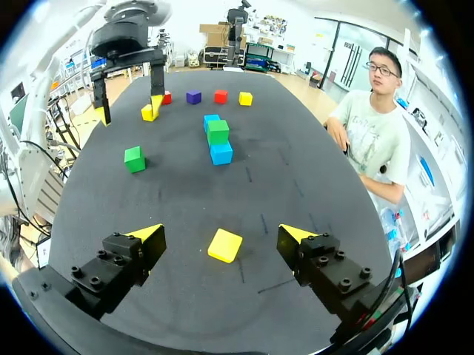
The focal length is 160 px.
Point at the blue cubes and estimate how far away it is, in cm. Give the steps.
Position in the image: (221, 154)
Opposite edges: (211, 156), (232, 151)
Size in pixels = √((232 − 211)² + (156 − 151)²) = 22 px
True size ≈ 3.4 cm
Depth = focal length × true size / size in pixels = 160 × 3.4 / 22 = 24.7 cm
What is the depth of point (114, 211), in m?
0.189
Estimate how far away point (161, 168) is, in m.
0.249
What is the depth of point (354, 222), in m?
0.212
